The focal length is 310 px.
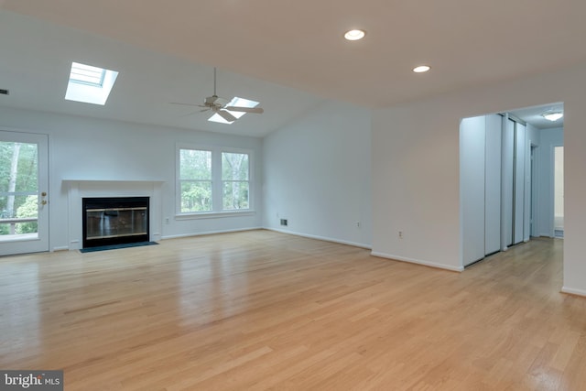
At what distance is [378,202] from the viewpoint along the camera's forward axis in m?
5.12

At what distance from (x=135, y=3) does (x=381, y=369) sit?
2916 millimetres

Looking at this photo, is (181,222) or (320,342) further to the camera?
(181,222)

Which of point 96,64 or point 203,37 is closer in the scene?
point 203,37

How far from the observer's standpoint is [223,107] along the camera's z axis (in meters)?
4.70

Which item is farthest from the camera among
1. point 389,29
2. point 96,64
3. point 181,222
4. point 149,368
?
point 181,222

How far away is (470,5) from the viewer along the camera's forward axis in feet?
6.95

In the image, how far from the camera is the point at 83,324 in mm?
2652

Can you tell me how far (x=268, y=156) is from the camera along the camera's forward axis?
845 cm

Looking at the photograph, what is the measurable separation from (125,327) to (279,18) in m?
2.77

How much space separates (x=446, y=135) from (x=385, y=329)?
2902 millimetres

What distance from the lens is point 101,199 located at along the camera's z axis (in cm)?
617

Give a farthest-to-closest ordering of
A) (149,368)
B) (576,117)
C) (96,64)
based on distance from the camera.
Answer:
(96,64) → (576,117) → (149,368)

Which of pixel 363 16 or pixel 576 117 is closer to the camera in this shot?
pixel 363 16

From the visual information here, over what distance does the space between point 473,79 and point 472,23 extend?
1.46m

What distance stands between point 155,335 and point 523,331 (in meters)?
2.95

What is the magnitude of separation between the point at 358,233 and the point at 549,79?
3.73m

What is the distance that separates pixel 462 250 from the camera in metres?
4.27

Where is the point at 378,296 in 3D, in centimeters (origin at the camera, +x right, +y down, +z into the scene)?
(91, 107, 330)

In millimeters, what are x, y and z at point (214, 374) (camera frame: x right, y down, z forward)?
(-489, 1120, 1931)

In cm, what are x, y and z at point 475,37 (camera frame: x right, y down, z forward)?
(151, -131, 256)

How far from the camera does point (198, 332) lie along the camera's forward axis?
2502 mm

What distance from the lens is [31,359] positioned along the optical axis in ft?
6.92
